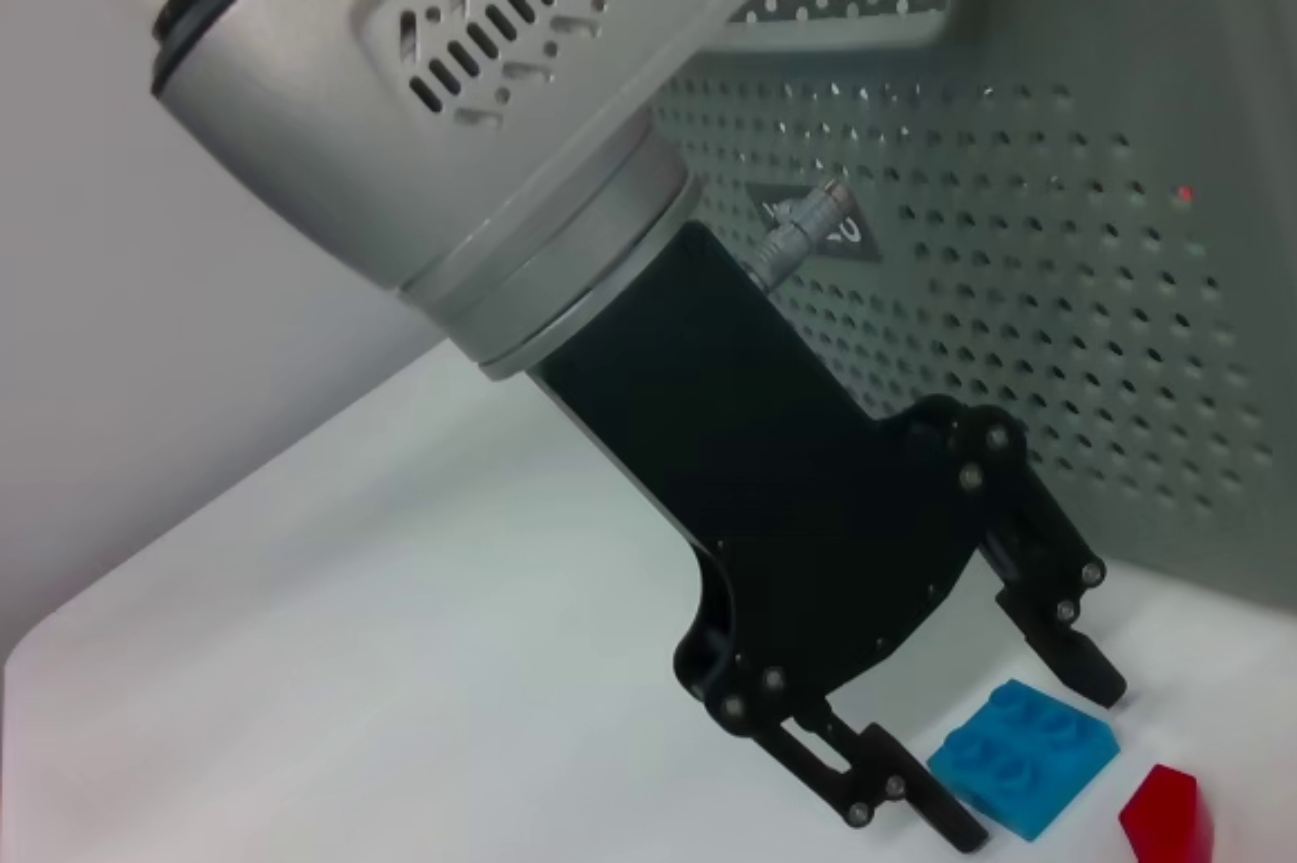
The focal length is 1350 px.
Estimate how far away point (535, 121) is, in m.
0.198
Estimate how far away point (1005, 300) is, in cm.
30.5
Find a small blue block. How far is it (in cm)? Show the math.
Pixel: (1025, 752)
Endpoints: (975, 805), (1069, 706)
Size in pixels = sqrt((1069 - 975)^2 + (805 - 706)^2) = 137 px
Real size ≈ 3.1 cm
Distance = focal length * real size / size in pixels = 1350 * 3.1 / 137 = 30.5 cm
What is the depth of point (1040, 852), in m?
0.299
